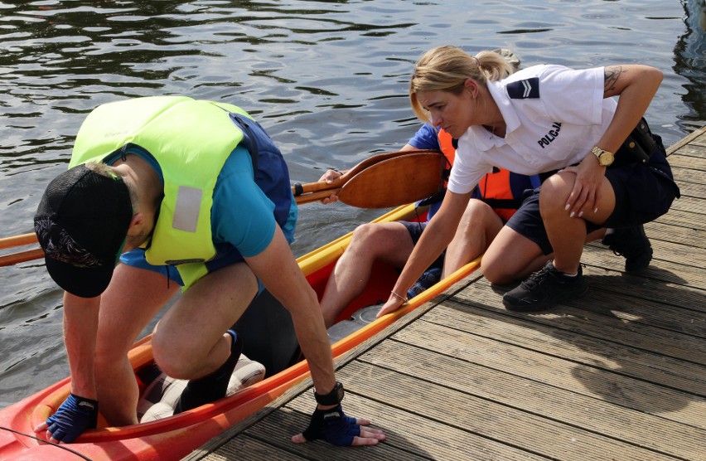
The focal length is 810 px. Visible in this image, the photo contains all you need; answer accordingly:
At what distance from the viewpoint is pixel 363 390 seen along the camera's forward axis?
109 inches

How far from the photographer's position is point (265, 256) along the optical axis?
217 cm

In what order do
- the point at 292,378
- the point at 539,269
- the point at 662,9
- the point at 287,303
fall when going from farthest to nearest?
the point at 662,9 → the point at 539,269 → the point at 292,378 → the point at 287,303

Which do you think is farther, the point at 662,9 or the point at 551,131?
the point at 662,9

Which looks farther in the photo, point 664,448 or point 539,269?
point 539,269

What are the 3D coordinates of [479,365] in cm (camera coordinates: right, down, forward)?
(46, 49, 293)

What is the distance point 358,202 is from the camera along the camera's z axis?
4148 millimetres

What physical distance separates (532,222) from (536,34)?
27.1 feet

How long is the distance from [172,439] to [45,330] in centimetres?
215

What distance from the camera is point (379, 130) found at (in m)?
7.72

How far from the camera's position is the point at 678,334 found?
10.1 ft

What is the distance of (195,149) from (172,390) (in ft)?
4.31

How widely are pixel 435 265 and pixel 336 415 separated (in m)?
1.75

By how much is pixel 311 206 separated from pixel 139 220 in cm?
425

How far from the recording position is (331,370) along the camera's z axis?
2303mm

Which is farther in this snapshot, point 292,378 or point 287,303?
point 292,378

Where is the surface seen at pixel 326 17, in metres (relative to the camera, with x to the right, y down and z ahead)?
(-0.39, -3.08, 11.69)

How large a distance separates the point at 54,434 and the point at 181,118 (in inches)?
45.1

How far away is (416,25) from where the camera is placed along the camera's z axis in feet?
37.1

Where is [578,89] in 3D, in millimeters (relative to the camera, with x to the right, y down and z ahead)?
(835, -520, 2980)

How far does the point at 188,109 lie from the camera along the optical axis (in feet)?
7.73

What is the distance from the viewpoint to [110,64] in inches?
355

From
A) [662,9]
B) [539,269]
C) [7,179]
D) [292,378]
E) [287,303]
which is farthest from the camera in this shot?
[662,9]
